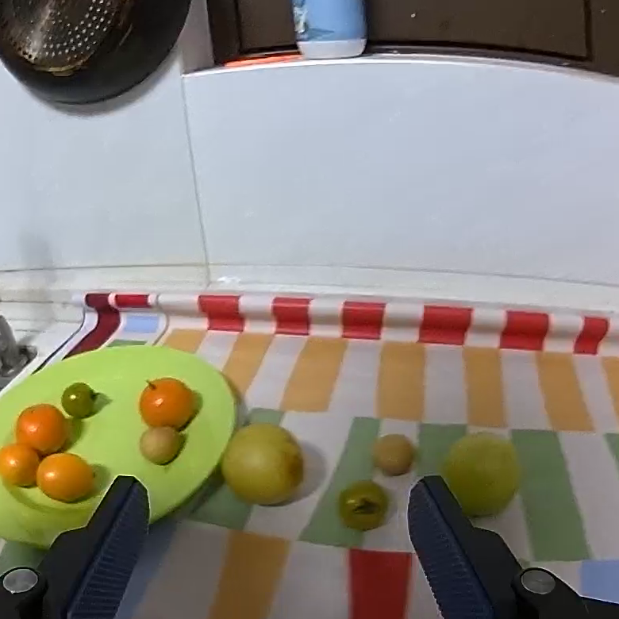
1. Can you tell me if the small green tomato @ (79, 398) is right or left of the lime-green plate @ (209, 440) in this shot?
Left
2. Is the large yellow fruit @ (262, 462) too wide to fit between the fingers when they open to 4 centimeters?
Yes
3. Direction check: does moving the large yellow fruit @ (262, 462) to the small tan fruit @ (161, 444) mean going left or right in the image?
Left
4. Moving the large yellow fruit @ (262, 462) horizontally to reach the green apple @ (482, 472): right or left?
Right
